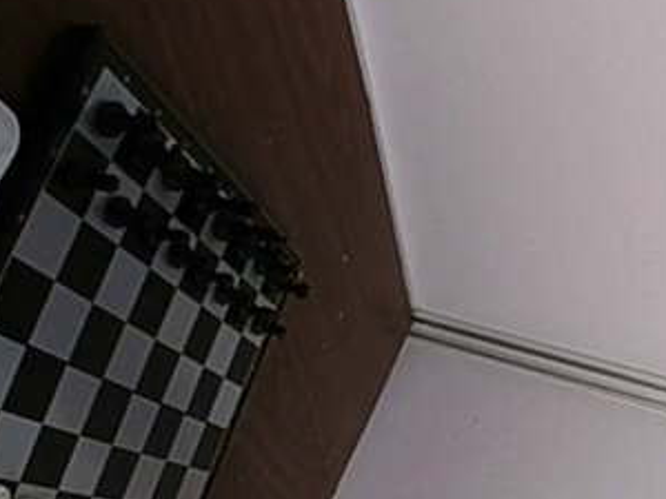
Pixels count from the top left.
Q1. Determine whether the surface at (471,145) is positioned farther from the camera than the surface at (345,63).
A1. Yes

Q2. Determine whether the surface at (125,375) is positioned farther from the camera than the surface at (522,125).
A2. No

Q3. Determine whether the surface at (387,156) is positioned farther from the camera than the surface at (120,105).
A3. Yes

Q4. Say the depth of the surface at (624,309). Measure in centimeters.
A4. 79.9

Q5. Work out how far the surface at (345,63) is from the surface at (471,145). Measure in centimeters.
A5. 16.5

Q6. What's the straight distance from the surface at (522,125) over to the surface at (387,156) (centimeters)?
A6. 15.8

